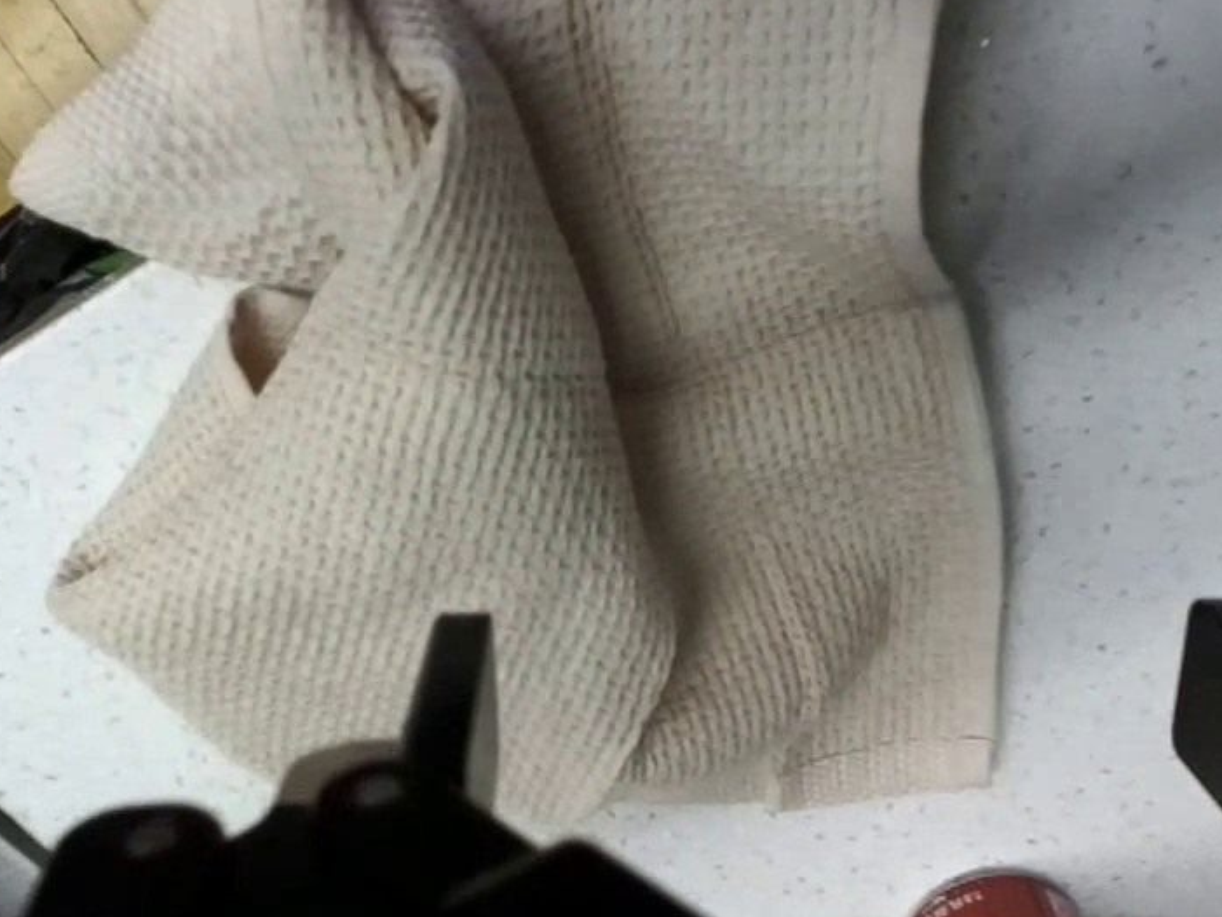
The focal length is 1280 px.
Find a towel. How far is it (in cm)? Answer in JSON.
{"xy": [576, 403], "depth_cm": 26.7}
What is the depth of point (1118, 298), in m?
0.30
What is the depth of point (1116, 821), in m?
0.38
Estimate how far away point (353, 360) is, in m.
0.26
